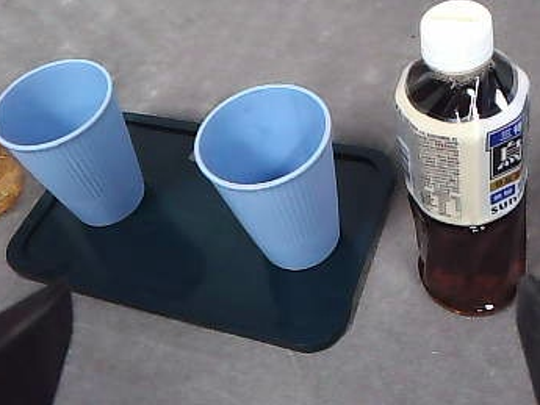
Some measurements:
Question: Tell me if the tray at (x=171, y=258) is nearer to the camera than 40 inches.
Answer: yes

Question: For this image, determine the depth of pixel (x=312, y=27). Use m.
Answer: 0.627

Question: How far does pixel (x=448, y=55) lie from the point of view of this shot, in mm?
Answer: 290

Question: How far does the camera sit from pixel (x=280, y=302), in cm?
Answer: 46.7

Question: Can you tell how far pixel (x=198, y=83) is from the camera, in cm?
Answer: 61.6

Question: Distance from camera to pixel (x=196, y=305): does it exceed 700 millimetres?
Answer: no

